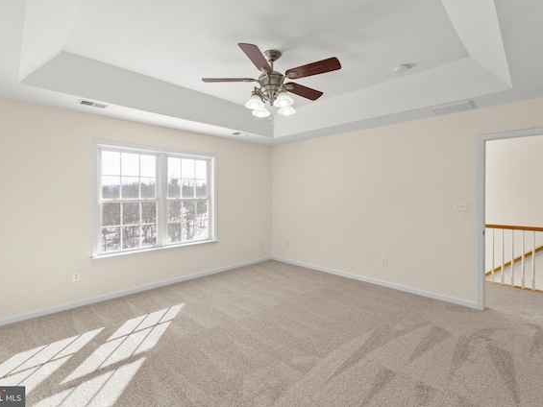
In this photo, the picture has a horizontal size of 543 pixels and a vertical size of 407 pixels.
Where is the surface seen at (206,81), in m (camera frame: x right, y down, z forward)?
(-0.59, -1.09, 2.45)

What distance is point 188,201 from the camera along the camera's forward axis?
470 centimetres

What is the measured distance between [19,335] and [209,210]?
2930 mm

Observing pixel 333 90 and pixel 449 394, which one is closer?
pixel 449 394

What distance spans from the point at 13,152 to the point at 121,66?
1506 mm

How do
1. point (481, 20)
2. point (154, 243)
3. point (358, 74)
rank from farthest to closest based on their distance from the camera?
point (154, 243), point (358, 74), point (481, 20)

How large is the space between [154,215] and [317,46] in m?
3.25

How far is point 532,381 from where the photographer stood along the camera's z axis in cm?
209

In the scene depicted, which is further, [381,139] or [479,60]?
[381,139]

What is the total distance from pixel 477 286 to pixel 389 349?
1.79m

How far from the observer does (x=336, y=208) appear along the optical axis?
4.92 meters

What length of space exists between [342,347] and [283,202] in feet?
11.6

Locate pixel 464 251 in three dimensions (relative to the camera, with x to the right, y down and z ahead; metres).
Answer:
(2.47, 0.62, 3.60)

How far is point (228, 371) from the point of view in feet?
7.21

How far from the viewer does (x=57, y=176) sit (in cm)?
328

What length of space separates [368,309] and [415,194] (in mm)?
1786

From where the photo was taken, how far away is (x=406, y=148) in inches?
161

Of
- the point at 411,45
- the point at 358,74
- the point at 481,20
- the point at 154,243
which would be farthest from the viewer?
the point at 154,243

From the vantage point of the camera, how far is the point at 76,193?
11.3 feet

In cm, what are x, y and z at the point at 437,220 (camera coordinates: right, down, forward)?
(226, 23, 383)

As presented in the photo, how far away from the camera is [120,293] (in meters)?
3.81

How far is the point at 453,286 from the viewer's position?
3683 mm
